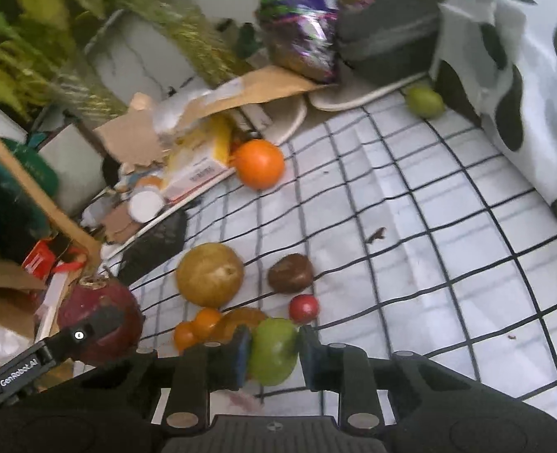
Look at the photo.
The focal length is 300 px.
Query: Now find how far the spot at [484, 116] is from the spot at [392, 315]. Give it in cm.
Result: about 17 centimeters
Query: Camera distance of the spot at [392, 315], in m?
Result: about 0.17 meters
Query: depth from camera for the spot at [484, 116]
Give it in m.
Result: about 0.19 meters
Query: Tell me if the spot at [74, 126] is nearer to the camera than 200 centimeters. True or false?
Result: true
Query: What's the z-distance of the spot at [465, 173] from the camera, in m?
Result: about 0.19 meters
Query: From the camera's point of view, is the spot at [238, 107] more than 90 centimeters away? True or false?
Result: false
